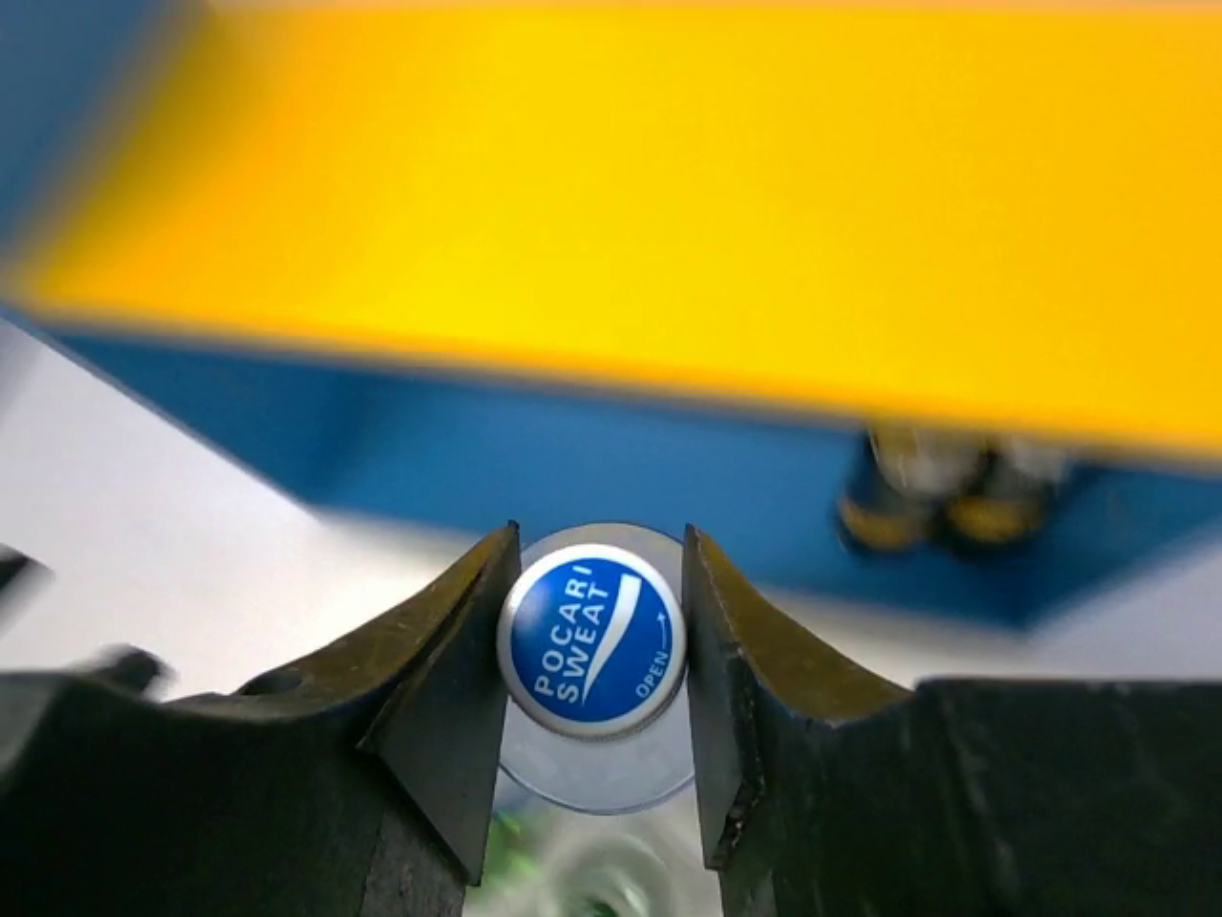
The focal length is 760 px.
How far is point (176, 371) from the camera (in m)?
0.409
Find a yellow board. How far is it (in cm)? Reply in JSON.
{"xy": [948, 214], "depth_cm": 27.8}
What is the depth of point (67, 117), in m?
0.332
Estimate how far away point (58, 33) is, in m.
0.323
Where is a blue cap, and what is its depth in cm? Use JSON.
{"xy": [592, 639], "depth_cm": 11.7}
